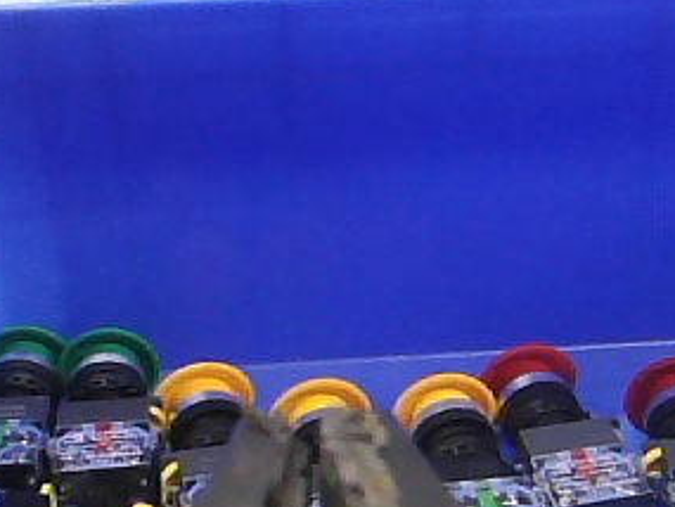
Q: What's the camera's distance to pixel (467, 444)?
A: 39.4 centimetres.
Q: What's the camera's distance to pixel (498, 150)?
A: 44.6 centimetres.
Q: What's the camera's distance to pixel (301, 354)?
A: 47.9 centimetres.
